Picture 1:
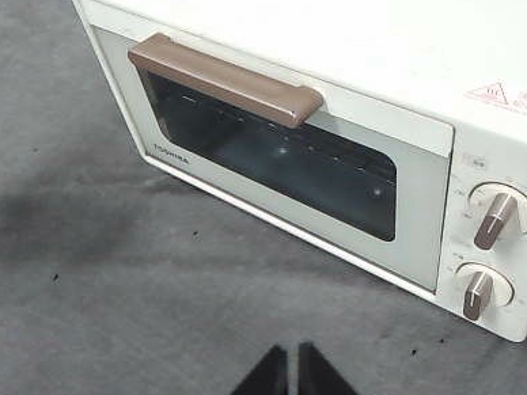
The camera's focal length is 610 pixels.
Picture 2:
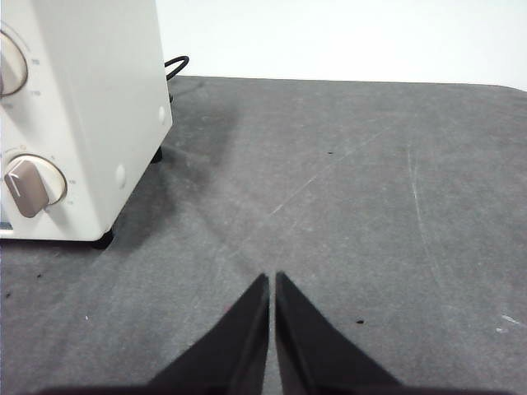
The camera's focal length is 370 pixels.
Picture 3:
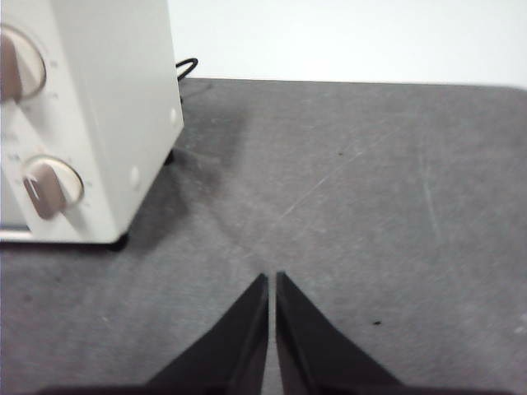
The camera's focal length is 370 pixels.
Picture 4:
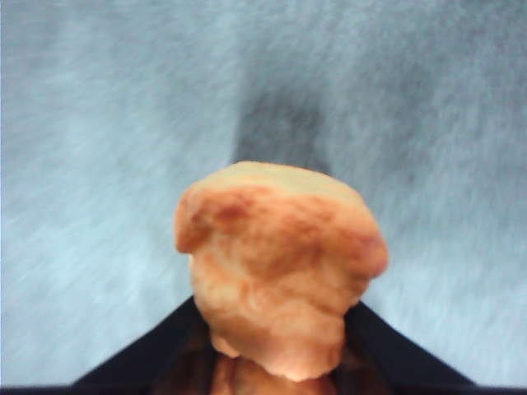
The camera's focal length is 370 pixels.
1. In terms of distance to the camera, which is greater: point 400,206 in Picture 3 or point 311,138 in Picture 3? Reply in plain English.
Point 311,138 in Picture 3 lies farther out.
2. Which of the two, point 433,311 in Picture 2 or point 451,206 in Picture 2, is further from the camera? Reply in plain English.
point 451,206 in Picture 2
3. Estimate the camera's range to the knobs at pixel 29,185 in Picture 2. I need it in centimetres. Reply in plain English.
Close to 22.4 cm.
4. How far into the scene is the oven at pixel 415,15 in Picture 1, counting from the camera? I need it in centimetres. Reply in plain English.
Looks like 36.5 cm.
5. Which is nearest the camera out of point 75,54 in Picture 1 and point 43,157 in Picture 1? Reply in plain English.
Point 43,157 in Picture 1, I think.
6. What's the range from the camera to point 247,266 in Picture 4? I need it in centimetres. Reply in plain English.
It's about 7.9 cm away.
